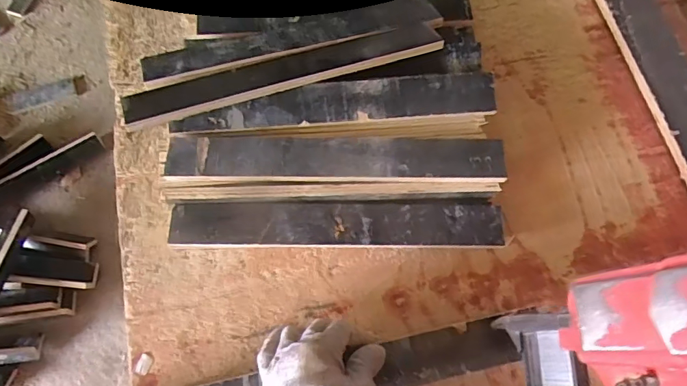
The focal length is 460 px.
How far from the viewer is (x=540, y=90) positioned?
61.8 centimetres

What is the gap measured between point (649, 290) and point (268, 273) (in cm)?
37.4

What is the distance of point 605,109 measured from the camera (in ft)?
2.01

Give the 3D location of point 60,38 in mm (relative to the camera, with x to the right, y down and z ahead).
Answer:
(-905, -493, 1484)

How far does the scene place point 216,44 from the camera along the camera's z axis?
1.861ft

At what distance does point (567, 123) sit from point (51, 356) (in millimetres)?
1247

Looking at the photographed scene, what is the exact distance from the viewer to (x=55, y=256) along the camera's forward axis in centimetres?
122.3

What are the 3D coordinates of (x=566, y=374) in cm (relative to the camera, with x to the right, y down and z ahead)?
(17.4, 14.1, 36.1)

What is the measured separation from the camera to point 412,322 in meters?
0.52

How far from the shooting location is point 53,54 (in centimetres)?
146.2

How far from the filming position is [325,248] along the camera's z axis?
0.55 m

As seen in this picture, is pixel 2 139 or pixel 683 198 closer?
pixel 683 198

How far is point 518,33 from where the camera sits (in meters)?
0.65

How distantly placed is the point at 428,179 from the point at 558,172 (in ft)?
0.62

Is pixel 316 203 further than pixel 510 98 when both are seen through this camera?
No

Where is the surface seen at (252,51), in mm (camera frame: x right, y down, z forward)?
(-109, -170, 558)

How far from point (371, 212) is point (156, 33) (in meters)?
0.41

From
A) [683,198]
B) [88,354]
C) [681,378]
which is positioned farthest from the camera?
[88,354]

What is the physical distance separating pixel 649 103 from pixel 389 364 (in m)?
0.48

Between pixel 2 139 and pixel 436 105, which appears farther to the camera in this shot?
pixel 2 139

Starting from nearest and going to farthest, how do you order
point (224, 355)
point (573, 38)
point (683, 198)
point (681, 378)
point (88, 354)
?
1. point (681, 378)
2. point (224, 355)
3. point (683, 198)
4. point (573, 38)
5. point (88, 354)

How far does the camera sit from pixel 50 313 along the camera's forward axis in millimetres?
1131

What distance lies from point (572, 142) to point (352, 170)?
0.979 feet
